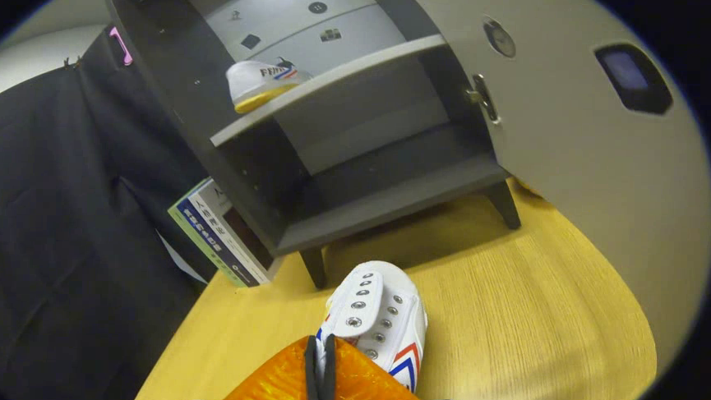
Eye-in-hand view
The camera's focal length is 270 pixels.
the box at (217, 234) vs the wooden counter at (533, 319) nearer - The wooden counter.
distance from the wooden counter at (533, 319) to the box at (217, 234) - 50.8 centimetres.
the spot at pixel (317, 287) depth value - 39.6 centimetres.
